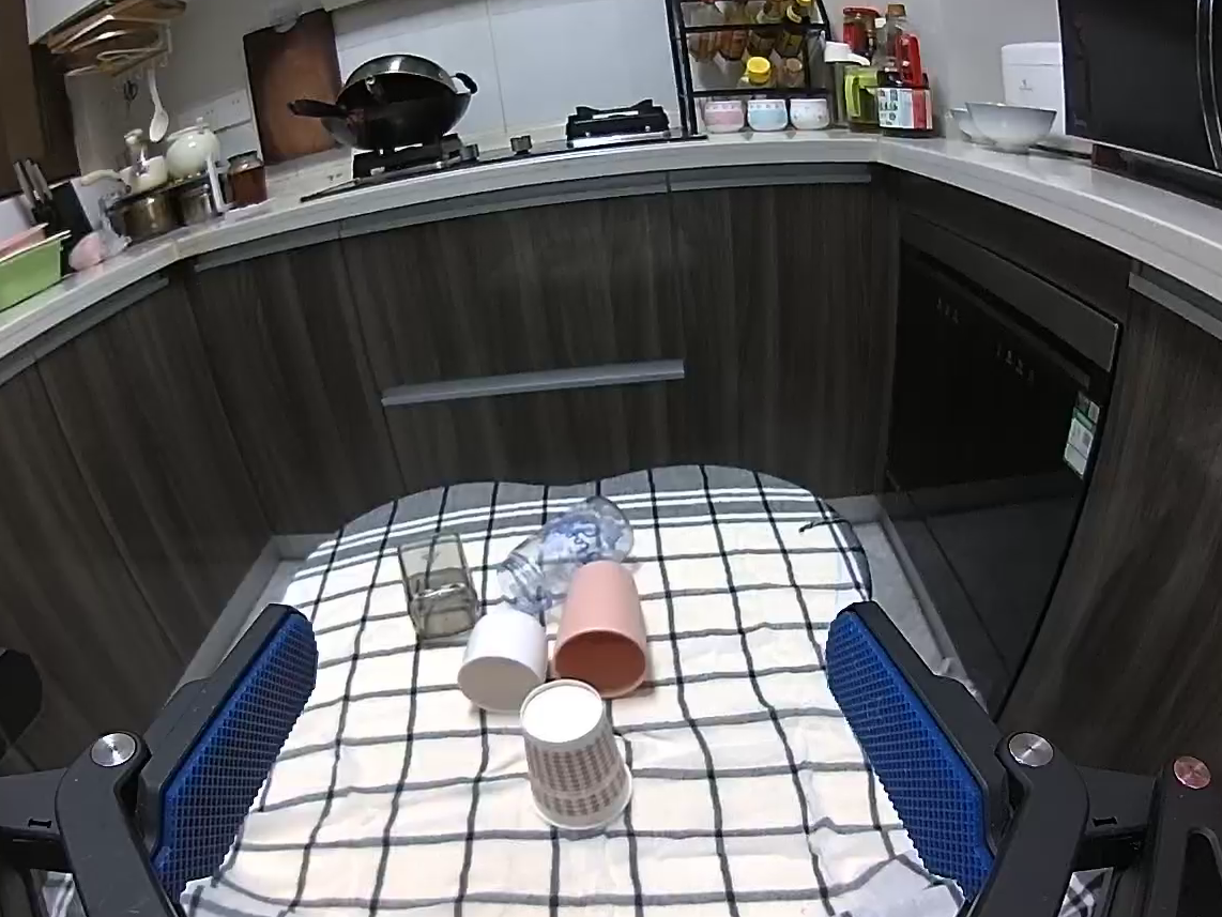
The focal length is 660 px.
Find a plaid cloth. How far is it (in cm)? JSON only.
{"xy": [455, 847], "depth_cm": 37.8}
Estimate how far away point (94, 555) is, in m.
0.871
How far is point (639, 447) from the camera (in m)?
1.284
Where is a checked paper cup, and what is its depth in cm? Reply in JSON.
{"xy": [575, 757], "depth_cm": 36.1}
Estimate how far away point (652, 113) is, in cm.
118.2
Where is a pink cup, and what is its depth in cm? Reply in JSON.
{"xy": [601, 630], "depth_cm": 46.7}
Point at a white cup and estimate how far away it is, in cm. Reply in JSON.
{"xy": [503, 660], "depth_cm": 46.6}
